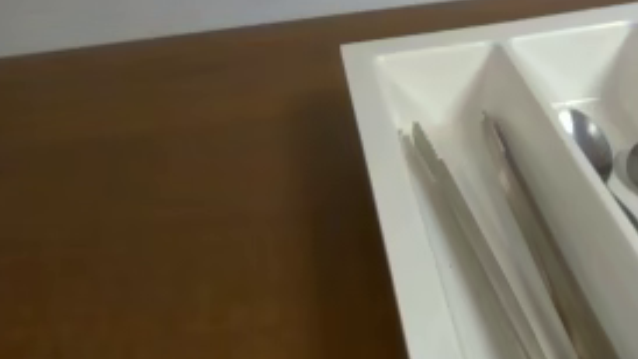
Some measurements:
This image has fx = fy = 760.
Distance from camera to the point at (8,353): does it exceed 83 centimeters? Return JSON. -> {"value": false}
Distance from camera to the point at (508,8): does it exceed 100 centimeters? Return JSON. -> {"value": false}
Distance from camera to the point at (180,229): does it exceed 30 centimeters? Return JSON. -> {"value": true}
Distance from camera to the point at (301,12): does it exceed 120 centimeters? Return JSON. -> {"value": false}
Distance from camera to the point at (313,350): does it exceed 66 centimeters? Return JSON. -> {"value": false}
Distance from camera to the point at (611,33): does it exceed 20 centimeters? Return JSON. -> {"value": true}
